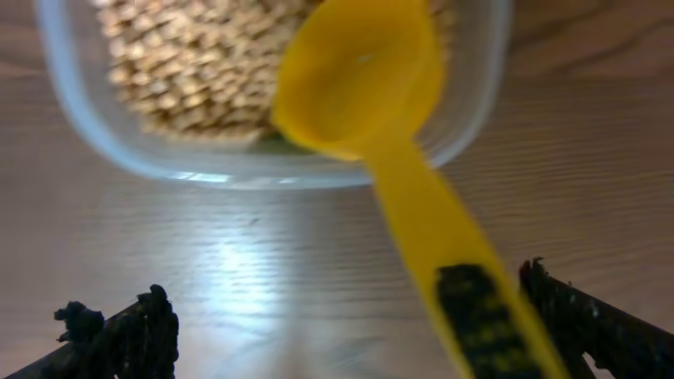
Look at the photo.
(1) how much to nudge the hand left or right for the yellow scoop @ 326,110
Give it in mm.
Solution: 3 millimeters left.
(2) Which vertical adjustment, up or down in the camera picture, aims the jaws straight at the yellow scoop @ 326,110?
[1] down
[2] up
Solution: 2
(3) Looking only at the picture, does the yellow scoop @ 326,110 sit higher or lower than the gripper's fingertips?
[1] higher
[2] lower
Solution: 1
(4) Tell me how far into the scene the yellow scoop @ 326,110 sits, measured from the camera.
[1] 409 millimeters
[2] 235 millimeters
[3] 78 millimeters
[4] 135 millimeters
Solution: 4
